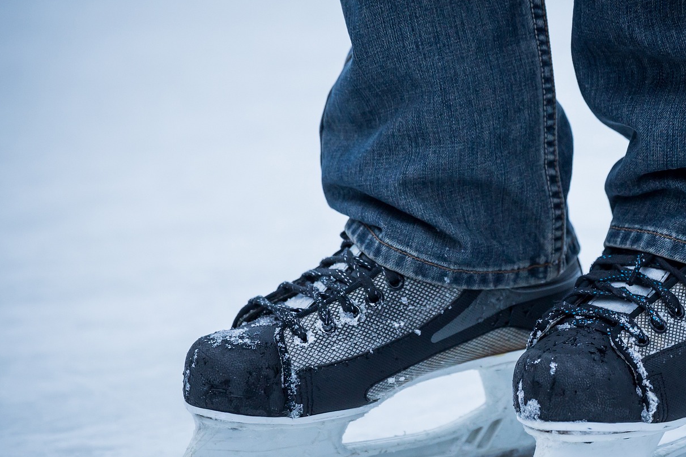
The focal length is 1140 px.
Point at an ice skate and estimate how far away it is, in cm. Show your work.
Pixel: (346, 375)
Endpoints: (196, 427), (575, 280)
Span in the image = √((575 - 196)² + (427 - 280)²) = 407 px
Actual span ≈ 28.0 cm
Distance = focal length · actual span / span in the image = 1140 · 28.0 / 407 = 78.4 cm
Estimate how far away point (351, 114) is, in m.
0.808
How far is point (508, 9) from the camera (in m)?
0.758
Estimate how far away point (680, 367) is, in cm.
73.2
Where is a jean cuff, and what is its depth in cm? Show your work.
Pixel: (452, 273)
Endpoints: (349, 238), (558, 274)
Span in the image = √((558 - 349)² + (274 - 238)²) = 212 px
Actual span ≈ 14.8 cm
Distance = focal length · actual span / span in the image = 1140 · 14.8 / 212 = 79.6 cm
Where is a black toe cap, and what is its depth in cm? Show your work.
Pixel: (575, 380)
Endpoints: (515, 369), (635, 390)
Span in the image = √((635 - 515)² + (390 - 369)²) = 122 px
Actual span ≈ 7.6 cm
Distance = focal length · actual span / span in the image = 1140 · 7.6 / 122 = 71.0 cm
